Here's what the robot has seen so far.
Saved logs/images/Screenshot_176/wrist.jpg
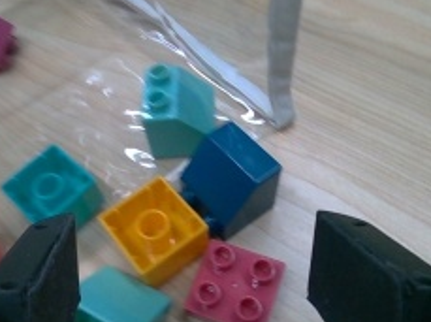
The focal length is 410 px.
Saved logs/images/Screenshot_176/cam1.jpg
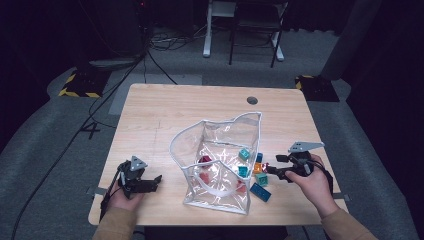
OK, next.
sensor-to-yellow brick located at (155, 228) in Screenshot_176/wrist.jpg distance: 7 inches
